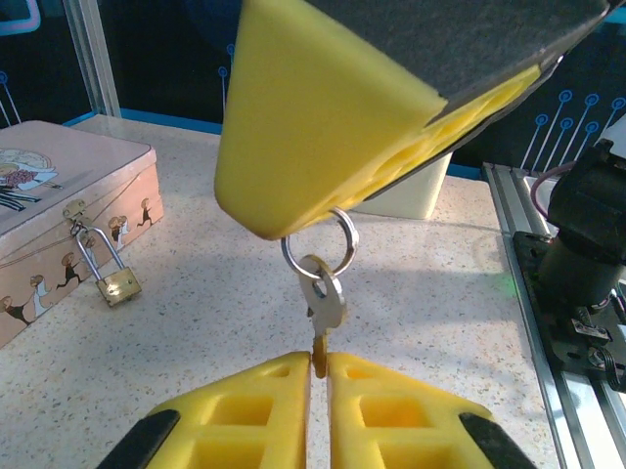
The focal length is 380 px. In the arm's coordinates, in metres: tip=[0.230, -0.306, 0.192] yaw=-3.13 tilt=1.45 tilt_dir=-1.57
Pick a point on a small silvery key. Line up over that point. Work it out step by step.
Small silvery key: pixel (325, 304)
Going straight down, the gripper lands at: (318, 373)
Error right in the image ≈ 0.000 m
Error up in the image ≈ -0.001 m
Image right, in the arm's axes = (cos(yaw), sin(yaw)) = (cos(-3.13), sin(-3.13)) = (-1.000, -0.012)
Image up, in the arm's axes = (-sin(yaw), cos(yaw)) = (0.012, -1.000)
Move = error right * image right + error up * image up = 0.000 * (-1.000, -0.012) + (-0.001) * (0.012, -1.000) = (0.000, 0.001) m
Target = tip + move = (0.230, -0.306) + (0.000, 0.001) = (0.230, -0.305) m
Length of the move = sqrt(0.000^2 + 0.001^2) = 0.001 m
Lined up before moving (within 0.02 m)? 0.001 < 0.02, so yes
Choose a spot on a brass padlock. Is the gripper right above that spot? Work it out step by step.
Brass padlock: pixel (120, 283)
Going straight down, the gripper lands at: (318, 373)
Error right in the image ≈ -0.165 m
Error up in the image ≈ 0.192 m
Image right, in the arm's axes = (cos(yaw), sin(yaw)) = (cos(-3.13), sin(-3.13)) = (-1.000, -0.012)
Image up, in the arm's axes = (-sin(yaw), cos(yaw)) = (0.012, -1.000)
Move = error right * image right + error up * image up = -0.165 * (-1.000, -0.012) + 0.192 * (0.012, -1.000) = (0.167, -0.190) m
Target = tip + move = (0.230, -0.306) + (0.167, -0.190) = (0.397, -0.496) m
Length of the move = sqrt(0.167^2 + (-0.190)^2) = 0.253 m
Lined up (within 0.02 m)? 0.253 >= 0.02, so no
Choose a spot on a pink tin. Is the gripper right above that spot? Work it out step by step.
Pink tin: pixel (59, 195)
Going straight down, the gripper lands at: (318, 373)
Error right in the image ≈ -0.216 m
Error up in the image ≈ 0.223 m
Image right, in the arm's axes = (cos(yaw), sin(yaw)) = (cos(-3.13), sin(-3.13)) = (-1.000, -0.012)
Image up, in the arm's axes = (-sin(yaw), cos(yaw)) = (0.012, -1.000)
Move = error right * image right + error up * image up = -0.216 * (-1.000, -0.012) + 0.223 * (0.012, -1.000) = (0.219, -0.220) m
Target = tip + move = (0.230, -0.306) + (0.219, -0.220) = (0.449, -0.526) m
Length of the move = sqrt(0.219^2 + (-0.220)^2) = 0.310 m
Lined up (within 0.02 m)? 0.310 >= 0.02, so no
